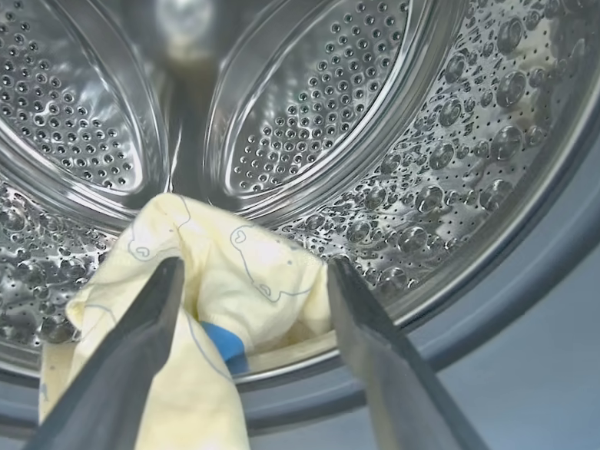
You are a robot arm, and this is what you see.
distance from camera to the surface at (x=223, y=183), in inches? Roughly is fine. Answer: 17 inches.
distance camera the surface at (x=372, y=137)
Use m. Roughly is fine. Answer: 0.43 metres.
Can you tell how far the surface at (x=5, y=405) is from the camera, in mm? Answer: 156 millimetres.
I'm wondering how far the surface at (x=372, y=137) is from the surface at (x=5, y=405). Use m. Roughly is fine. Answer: 0.39 metres.
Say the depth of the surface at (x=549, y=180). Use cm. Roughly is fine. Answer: 16 centimetres.
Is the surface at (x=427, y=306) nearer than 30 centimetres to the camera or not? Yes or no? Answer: Yes.
